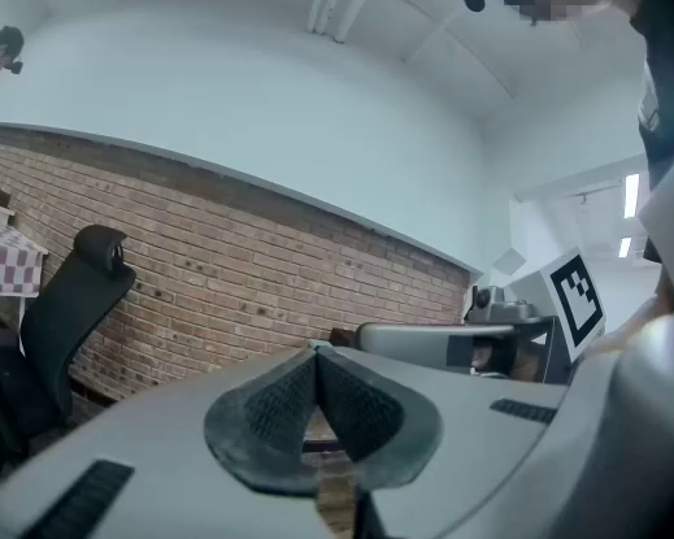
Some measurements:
Which one is farther, camera-wise: the surface at (222, 92) or the surface at (447, 340)? surface at (222, 92)
Find the distance between the surface at (374, 142) and the surface at (391, 386). Answer in millimetres. 1229
Please tell me whether the surface at (383, 333) or the surface at (477, 222) is farther from the camera. surface at (477, 222)
